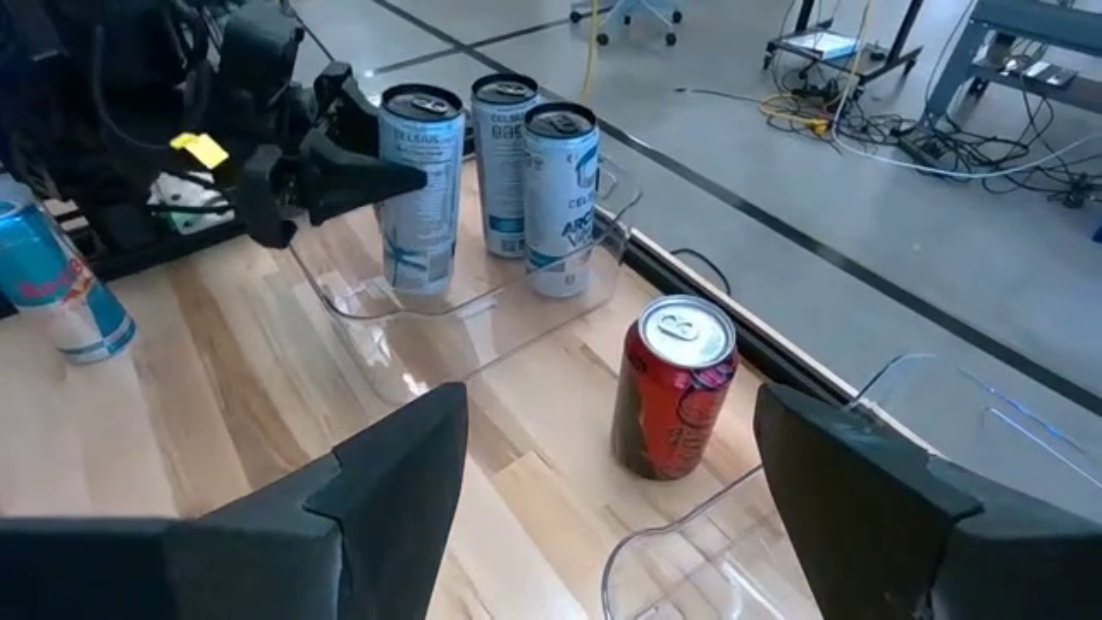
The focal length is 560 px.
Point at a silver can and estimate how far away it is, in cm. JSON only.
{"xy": [560, 123], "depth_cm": 40.5}
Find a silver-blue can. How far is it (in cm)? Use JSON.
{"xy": [52, 286], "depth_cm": 39.4}
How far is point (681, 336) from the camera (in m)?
0.312
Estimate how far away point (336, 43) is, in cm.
316.2
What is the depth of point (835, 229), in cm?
199.6
